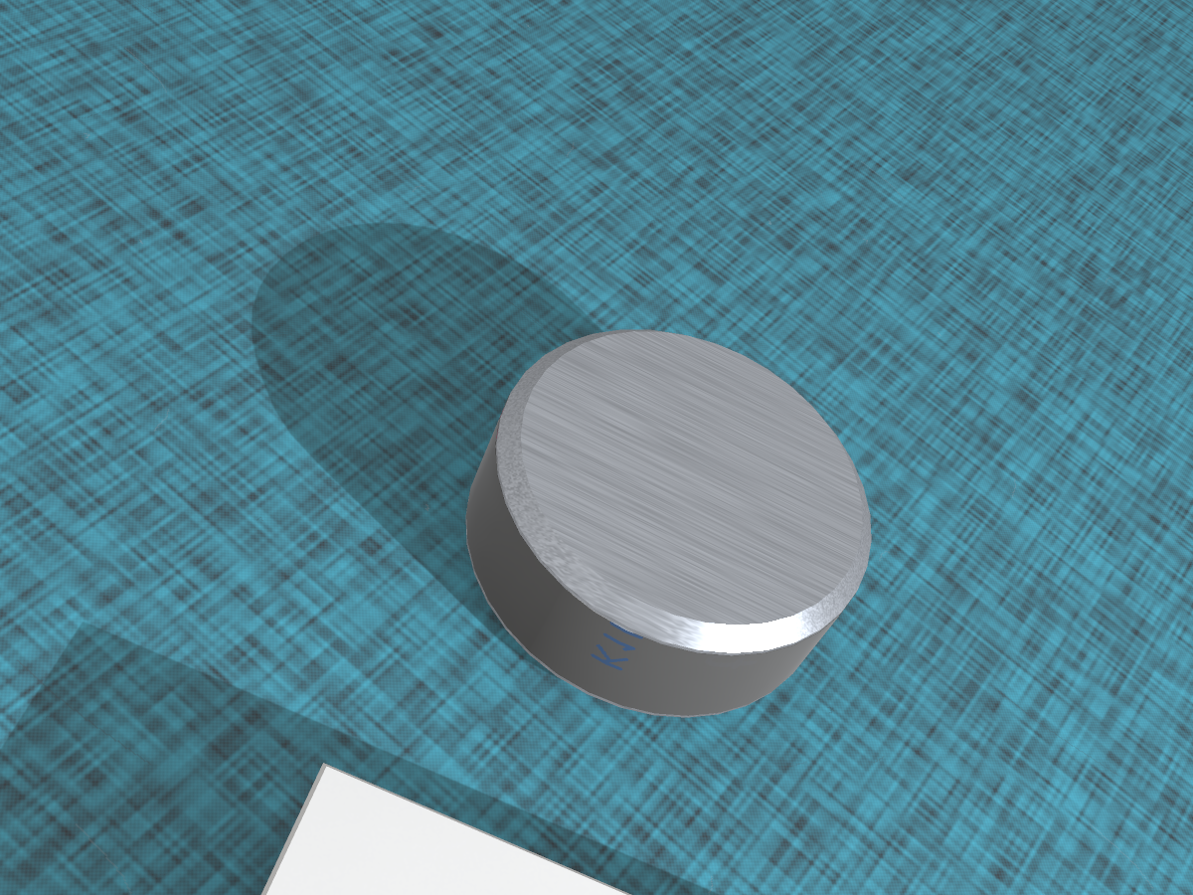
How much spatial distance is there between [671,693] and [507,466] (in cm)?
5.7

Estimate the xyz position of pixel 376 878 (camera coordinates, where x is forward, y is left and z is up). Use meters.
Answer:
(0.262, 0.037, -0.072)

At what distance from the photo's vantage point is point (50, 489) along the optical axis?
321 mm

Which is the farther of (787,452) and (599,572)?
(787,452)

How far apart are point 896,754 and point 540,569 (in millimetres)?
96

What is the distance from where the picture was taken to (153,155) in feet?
1.27

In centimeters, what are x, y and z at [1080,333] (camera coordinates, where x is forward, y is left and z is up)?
(45.9, -14.2, 3.3)

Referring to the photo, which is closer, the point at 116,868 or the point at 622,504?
the point at 116,868

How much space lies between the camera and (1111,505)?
0.42m

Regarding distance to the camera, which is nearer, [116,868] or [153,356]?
[116,868]

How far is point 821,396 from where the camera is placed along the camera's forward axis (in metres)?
0.41

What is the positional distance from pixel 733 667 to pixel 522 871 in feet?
0.22

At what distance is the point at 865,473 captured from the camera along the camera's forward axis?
1.300 feet

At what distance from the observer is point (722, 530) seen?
0.32 meters

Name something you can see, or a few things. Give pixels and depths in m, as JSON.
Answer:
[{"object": "can", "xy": [665, 522], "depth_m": 0.320}]

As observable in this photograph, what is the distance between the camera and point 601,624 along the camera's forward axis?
1.011 feet

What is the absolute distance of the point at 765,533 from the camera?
32.6 centimetres

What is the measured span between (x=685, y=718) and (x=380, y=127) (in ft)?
0.60
